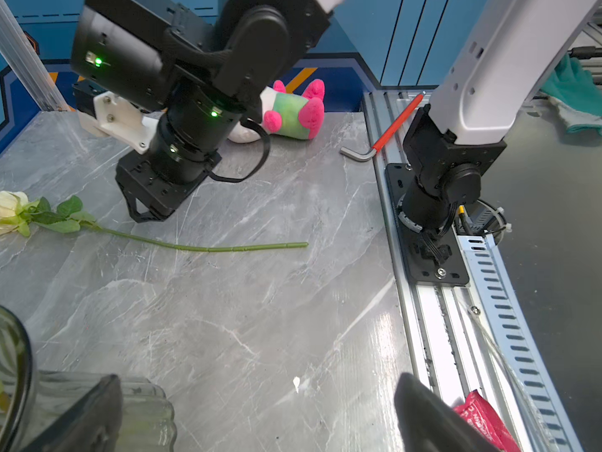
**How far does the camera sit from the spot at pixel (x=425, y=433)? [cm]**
Approx. 8.9 centimeters

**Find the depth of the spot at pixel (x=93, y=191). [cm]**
Approx. 42.7 centimeters

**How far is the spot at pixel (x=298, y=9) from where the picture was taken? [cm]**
Approx. 17.5 centimeters

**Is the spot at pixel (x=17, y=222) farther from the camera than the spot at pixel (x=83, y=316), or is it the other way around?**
The spot at pixel (x=17, y=222)

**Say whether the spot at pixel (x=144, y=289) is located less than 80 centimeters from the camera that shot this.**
Yes

